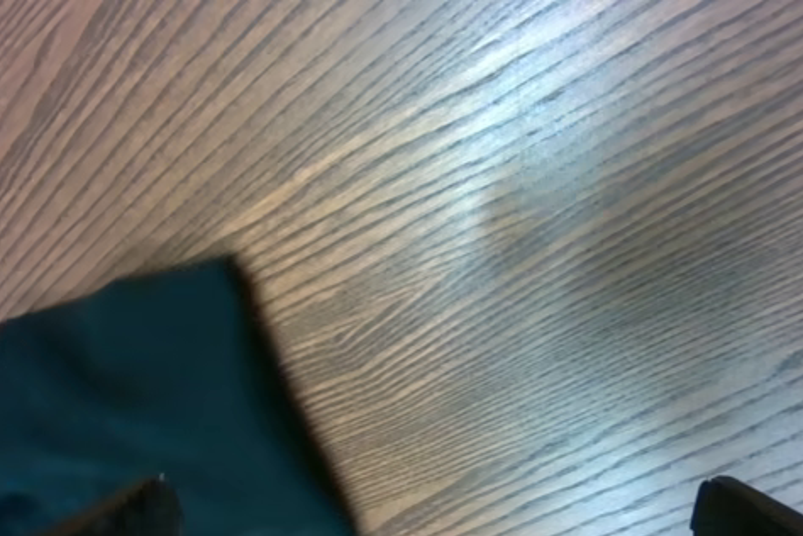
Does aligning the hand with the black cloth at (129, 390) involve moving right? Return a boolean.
False
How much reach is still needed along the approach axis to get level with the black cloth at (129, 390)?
About 180 millimeters, forward only.
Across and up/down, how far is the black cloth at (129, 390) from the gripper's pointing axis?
You'd move 169 millimeters to the left and 97 millimeters down.
